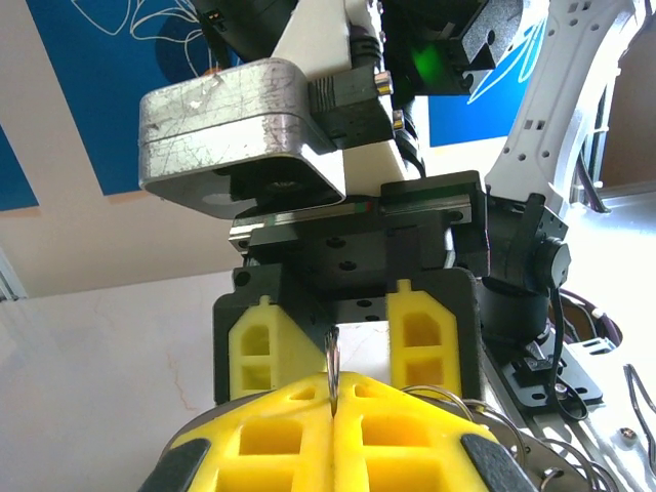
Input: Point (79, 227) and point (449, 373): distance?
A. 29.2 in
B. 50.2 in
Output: A
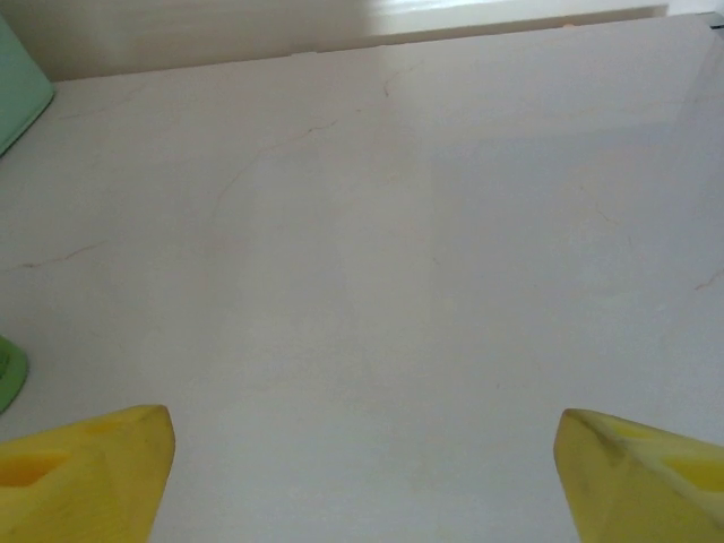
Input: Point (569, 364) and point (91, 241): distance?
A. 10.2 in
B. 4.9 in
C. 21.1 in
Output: A
